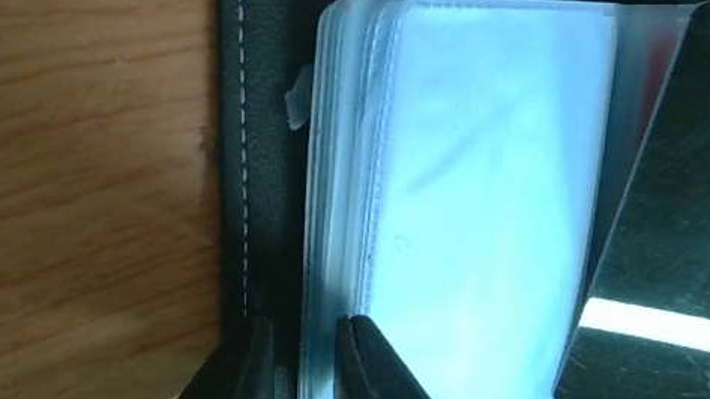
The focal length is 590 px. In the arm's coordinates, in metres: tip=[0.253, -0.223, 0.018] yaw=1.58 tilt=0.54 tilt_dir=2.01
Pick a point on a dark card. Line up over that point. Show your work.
Dark card: at (689, 227)
Spot straight below the gripper: (297, 348)
Error right in the image ≈ 0.074 m
Error up in the image ≈ 0.013 m
Image right, in the arm's axes = (cos(yaw), sin(yaw)) = (cos(1.58), sin(1.58)) = (-0.009, 1.000)
Image up, in the arm's axes = (-sin(yaw), cos(yaw)) = (-1.000, -0.009)
Move = error right × image right + error up × image up = 0.074 × (-0.009, 1.000) + 0.013 × (-1.000, -0.009) = (-0.014, 0.074) m
Target = tip + move = (0.253, -0.223) + (-0.014, 0.074) = (0.239, -0.149) m
Length of the move = √((-0.014)² + 0.074²) = 0.075 m
Already lined up (within 0.02 m)? 0.075 ≥ 0.02, so no
